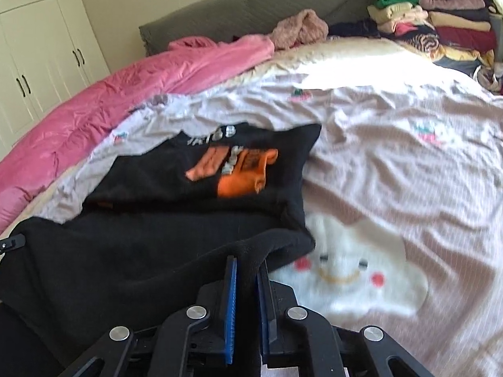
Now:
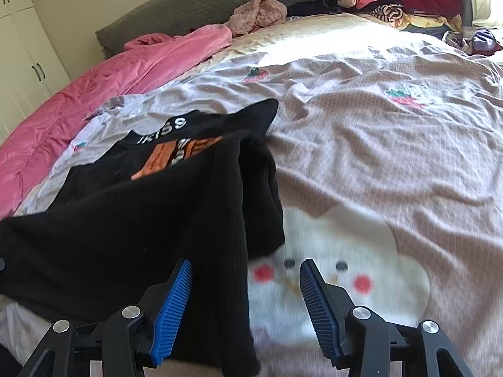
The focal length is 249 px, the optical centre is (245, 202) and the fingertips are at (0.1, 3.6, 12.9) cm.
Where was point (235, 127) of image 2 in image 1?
[283, 144]
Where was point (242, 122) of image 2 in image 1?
[289, 140]
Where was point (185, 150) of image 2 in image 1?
[238, 157]
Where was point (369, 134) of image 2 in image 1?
[395, 164]
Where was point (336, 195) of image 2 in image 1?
[364, 210]
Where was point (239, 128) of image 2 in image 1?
[286, 144]
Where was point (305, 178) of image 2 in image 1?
[341, 194]
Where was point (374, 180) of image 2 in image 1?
[394, 202]
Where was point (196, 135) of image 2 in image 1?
[246, 144]
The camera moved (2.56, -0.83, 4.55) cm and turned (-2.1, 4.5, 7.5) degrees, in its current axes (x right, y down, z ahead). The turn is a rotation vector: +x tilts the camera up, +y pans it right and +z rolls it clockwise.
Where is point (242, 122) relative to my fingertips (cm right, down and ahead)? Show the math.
In image 1: (289, 140)
Lens distortion: too large to triangulate
Estimated depth ≈ 27.4 cm
Right of the camera ≈ -0.4 cm
Down from the camera ≈ -9.2 cm
From the fingertips = (right, down, depth) − fingertips = (-0.4, -9.2, 27.4) − (0.1, 3.6, 12.9) = (-0.5, -12.8, 14.5) cm
If I closed now, would that point be between the fingertips? no
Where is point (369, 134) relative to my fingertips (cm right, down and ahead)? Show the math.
In image 1: (395, 164)
Lens distortion: too large to triangulate
Estimated depth ≈ 21.2 cm
Right of the camera ≈ 12.0 cm
Down from the camera ≈ -6.6 cm
From the fingertips = (right, down, depth) − fingertips = (12.0, -6.6, 21.2) − (0.1, 3.6, 12.9) = (11.9, -10.2, 8.3) cm
If I closed now, would that point be between the fingertips? no
